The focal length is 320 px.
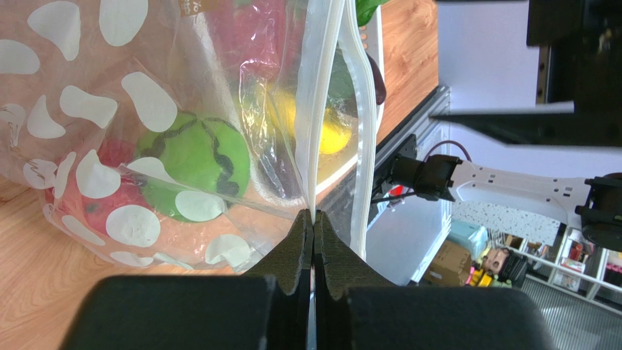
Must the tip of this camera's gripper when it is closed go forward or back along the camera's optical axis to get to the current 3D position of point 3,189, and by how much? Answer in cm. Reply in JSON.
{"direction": "forward", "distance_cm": 8.8}

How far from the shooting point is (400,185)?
739mm

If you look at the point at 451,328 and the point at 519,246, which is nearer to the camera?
the point at 451,328

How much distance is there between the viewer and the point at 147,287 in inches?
1.28

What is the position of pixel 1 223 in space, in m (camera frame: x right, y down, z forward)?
(-0.242, 0.035, 0.241)

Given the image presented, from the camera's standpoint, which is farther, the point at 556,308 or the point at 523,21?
the point at 556,308

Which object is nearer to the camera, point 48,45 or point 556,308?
point 48,45

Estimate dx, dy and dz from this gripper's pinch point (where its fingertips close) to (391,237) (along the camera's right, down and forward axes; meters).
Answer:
(0.193, 0.131, 0.644)

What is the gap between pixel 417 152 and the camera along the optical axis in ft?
2.570

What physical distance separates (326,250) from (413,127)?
0.685 m

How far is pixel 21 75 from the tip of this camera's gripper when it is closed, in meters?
0.244

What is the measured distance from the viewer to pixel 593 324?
11.634 feet

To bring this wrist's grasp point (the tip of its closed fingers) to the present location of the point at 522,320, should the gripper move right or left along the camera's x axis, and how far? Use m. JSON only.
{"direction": "right", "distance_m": 0.021}

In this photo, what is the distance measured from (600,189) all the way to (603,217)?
0.042 meters

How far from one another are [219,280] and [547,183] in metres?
0.573

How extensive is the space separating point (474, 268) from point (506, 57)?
11.722ft

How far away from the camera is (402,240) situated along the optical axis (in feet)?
2.787

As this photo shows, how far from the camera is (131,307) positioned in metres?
0.031

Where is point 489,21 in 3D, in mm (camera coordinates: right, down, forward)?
(365, -329, 655)

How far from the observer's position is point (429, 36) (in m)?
0.677

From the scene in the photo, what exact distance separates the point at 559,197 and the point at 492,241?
379.8 cm

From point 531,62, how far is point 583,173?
0.290 metres

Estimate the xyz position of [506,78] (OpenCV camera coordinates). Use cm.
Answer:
(44.0, -22.8, 72.0)

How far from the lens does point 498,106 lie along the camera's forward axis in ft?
2.569

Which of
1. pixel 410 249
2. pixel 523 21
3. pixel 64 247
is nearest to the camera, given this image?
pixel 64 247

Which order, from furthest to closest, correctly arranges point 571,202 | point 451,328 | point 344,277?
1. point 571,202
2. point 344,277
3. point 451,328

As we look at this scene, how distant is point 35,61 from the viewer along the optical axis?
23.0 centimetres
